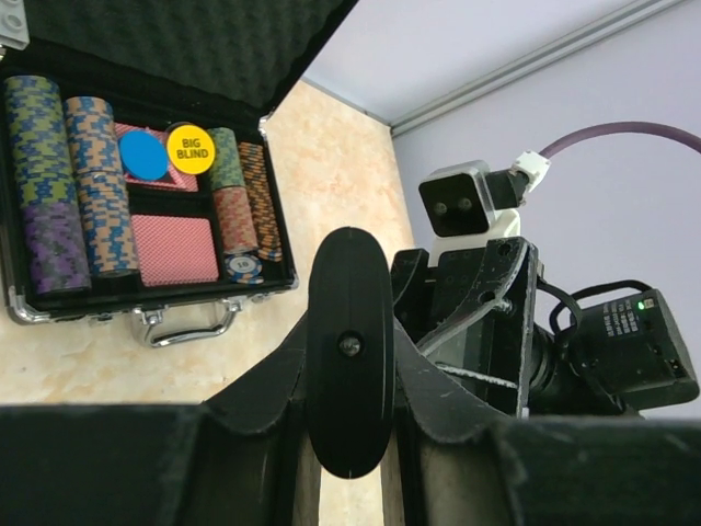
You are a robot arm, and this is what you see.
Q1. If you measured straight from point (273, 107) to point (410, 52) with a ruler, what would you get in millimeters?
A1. 321 mm.

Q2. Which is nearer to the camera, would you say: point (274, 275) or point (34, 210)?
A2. Point (34, 210).

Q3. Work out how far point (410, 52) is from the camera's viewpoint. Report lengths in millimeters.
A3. 781 mm.

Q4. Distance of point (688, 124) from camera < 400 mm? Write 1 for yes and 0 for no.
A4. 0

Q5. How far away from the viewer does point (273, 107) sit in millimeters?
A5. 580 mm.

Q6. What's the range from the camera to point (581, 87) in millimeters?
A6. 833 mm.

